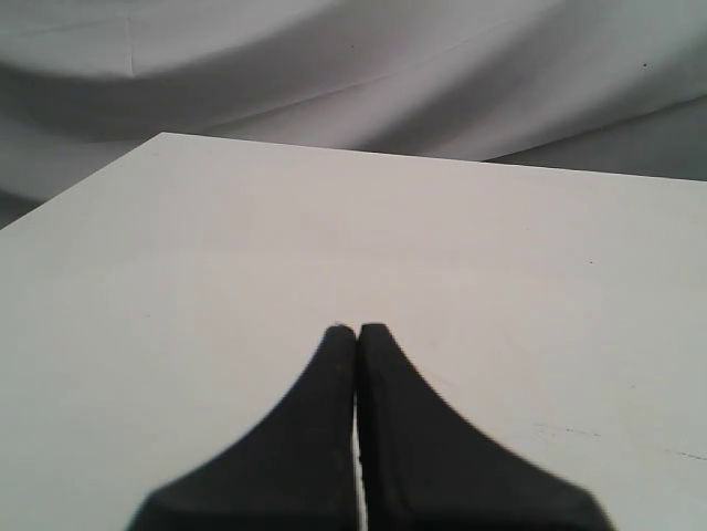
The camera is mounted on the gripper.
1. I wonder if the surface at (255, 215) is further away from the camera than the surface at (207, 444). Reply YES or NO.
YES
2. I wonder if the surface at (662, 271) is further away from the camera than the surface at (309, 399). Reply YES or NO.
YES
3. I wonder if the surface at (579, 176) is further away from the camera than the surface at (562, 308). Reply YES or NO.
YES
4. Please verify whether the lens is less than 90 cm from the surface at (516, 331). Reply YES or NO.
YES
